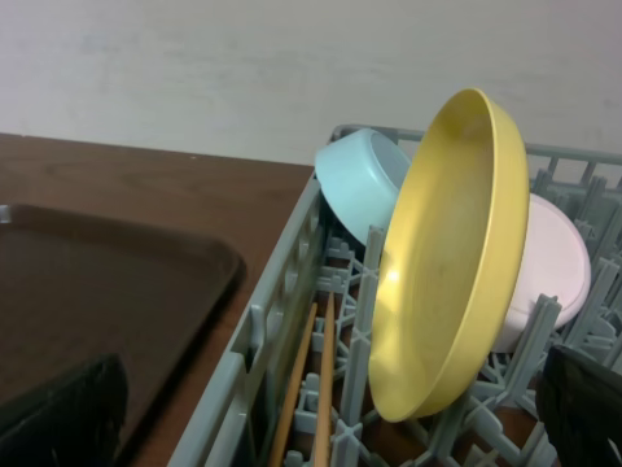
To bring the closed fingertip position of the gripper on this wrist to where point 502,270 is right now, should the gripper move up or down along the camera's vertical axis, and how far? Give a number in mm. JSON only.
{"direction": "up", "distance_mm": 21}

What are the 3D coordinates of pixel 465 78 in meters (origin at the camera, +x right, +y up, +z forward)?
(0.196, 0.195, 0.520)

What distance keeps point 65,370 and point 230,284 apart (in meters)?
0.14

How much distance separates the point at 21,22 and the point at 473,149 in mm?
633

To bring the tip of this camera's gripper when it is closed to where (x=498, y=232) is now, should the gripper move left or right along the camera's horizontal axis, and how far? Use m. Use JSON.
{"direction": "right", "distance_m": 0.066}

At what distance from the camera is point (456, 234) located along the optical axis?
0.26 metres

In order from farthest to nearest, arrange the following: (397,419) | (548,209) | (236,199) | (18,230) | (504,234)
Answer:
(236,199)
(18,230)
(548,209)
(397,419)
(504,234)

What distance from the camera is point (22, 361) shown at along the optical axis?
0.30m

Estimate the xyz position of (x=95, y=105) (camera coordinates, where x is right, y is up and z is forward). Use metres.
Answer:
(-0.314, 0.187, 0.621)

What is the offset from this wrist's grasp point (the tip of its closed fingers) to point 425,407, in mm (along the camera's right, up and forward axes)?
(46, -40, 83)

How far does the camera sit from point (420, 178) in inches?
11.98

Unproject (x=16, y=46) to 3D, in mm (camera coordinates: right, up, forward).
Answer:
(-410, 261, 593)

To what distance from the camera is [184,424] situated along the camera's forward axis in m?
0.27

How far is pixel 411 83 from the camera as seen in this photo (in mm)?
533

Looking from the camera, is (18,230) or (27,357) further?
(18,230)

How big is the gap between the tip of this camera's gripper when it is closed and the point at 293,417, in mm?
180

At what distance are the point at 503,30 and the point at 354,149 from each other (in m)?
0.29

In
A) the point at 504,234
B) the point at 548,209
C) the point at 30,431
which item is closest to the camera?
the point at 30,431

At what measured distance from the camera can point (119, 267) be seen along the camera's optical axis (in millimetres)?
394

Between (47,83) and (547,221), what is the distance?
0.67 meters

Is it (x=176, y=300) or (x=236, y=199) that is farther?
(x=236, y=199)

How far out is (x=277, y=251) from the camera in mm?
255

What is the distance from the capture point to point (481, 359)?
160mm

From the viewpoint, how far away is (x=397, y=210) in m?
0.32

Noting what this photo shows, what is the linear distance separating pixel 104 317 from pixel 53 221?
0.17 m

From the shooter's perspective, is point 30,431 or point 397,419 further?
point 397,419

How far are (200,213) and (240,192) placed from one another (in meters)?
0.07
